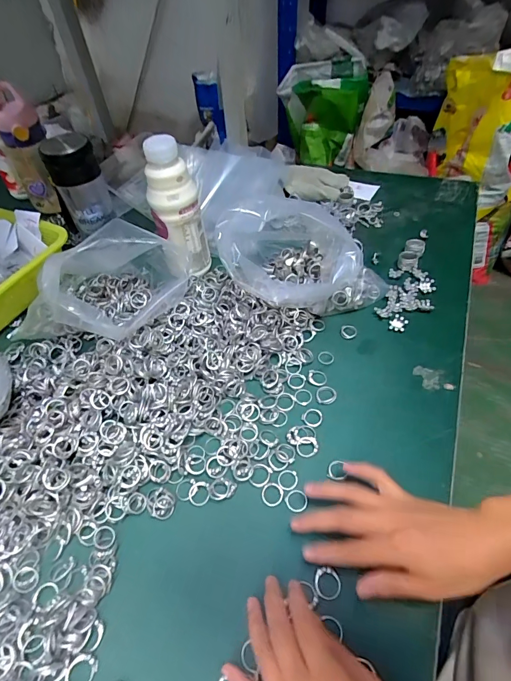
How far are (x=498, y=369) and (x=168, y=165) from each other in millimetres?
1311

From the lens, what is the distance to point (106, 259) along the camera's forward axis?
1.526 feet

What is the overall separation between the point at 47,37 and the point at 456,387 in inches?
88.97

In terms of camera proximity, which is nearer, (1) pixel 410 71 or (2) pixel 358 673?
(2) pixel 358 673

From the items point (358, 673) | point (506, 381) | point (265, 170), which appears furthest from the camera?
point (506, 381)

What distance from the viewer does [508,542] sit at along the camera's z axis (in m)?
0.28

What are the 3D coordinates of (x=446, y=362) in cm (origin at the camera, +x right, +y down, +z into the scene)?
(23.0, 2.6, 46.1)

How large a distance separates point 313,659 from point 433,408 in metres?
0.28

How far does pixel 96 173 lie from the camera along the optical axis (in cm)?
53.0

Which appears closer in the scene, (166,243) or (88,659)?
(88,659)

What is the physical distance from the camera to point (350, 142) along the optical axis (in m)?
1.55

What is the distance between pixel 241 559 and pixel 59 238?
0.49 m

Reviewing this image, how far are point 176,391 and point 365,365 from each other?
0.23 m

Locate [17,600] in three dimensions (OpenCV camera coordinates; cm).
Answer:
(-20.1, 22.0, 32.4)

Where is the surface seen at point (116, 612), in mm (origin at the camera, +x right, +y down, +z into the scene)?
(-116, 227, 320)

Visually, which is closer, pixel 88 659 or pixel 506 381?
pixel 88 659

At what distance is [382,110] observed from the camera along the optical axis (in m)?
1.35

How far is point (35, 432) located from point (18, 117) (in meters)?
0.51

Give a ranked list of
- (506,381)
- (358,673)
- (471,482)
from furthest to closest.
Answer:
(506,381)
(471,482)
(358,673)

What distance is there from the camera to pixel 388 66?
1.51 metres

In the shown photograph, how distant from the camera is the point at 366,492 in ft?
1.10

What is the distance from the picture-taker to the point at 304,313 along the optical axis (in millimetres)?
513

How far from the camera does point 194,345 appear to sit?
474mm
